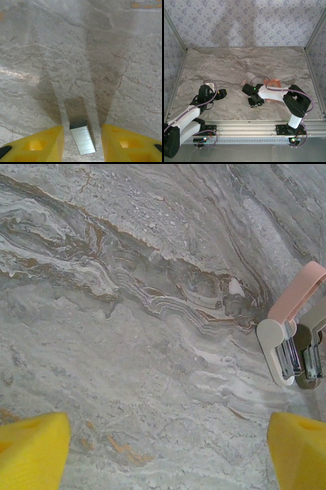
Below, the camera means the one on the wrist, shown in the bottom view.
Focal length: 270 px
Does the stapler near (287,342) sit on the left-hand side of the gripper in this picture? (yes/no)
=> No.
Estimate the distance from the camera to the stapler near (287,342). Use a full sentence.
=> The stapler near (287,342) lies at roughly 9.4 in from the camera.
